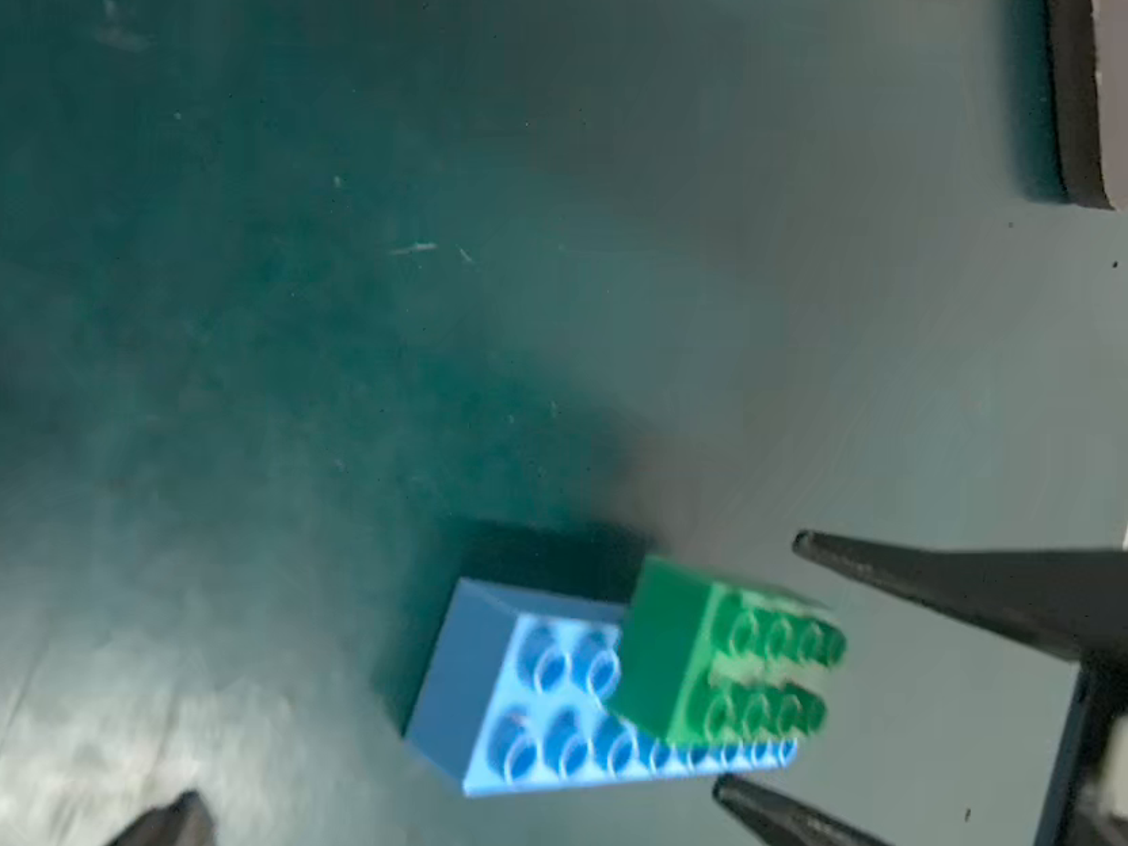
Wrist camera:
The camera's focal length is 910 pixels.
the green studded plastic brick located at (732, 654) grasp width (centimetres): 3
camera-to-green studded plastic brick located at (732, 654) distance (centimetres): 19
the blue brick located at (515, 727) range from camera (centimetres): 17
